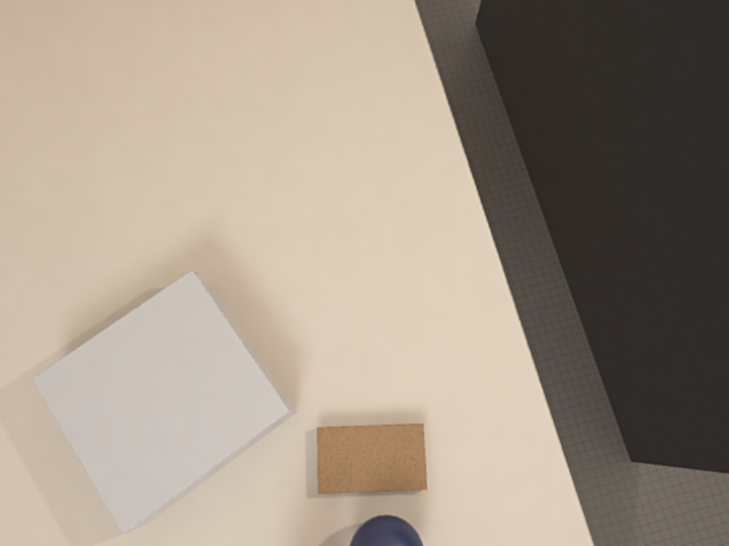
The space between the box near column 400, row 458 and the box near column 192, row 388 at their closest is 25 millimetres.
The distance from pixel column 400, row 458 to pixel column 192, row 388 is 201 millimetres.
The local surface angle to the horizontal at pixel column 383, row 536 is 39 deg.
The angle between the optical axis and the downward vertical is 15 deg.
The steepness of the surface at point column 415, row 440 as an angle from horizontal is 0 deg.
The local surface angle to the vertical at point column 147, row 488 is 90 deg.
